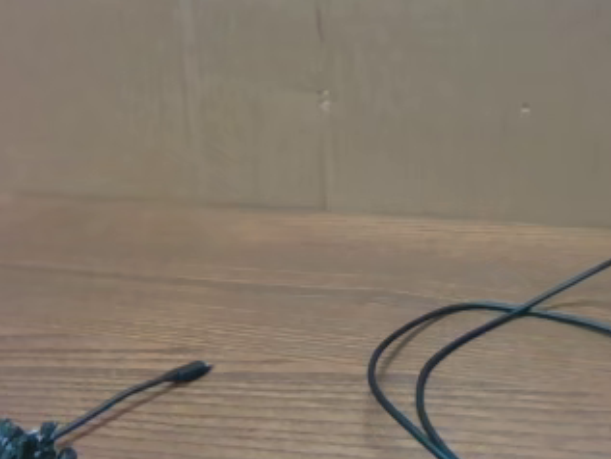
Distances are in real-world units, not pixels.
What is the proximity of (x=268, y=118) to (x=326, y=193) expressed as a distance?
9.7 cm

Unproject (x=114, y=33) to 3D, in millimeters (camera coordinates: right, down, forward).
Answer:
(-194, -201, 658)

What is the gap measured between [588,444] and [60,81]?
0.622 meters

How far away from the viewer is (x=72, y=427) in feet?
1.251

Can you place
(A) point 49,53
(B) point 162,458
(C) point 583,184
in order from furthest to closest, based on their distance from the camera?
(A) point 49,53 > (C) point 583,184 > (B) point 162,458

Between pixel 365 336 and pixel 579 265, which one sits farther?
pixel 579 265

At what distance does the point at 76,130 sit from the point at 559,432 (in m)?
0.589

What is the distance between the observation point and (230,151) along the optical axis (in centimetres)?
67.2

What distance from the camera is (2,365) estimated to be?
451mm

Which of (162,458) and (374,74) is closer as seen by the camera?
(162,458)

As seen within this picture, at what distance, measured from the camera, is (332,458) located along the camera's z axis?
0.346 metres

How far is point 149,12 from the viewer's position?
640mm

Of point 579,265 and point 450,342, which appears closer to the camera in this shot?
point 450,342

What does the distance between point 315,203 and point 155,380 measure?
11.93 inches

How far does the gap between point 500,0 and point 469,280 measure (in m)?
0.250

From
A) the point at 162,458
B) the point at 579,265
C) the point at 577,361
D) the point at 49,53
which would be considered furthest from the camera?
the point at 49,53

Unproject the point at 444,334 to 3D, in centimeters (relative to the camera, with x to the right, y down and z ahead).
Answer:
(10.1, 7.6, 44.4)

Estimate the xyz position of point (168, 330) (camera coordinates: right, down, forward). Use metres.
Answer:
(-0.101, 0.076, 0.476)

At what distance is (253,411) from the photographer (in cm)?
38.5

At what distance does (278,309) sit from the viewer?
0.491 m

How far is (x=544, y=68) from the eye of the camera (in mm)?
552

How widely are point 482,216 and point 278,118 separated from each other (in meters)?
0.230

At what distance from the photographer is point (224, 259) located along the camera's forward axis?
574 mm
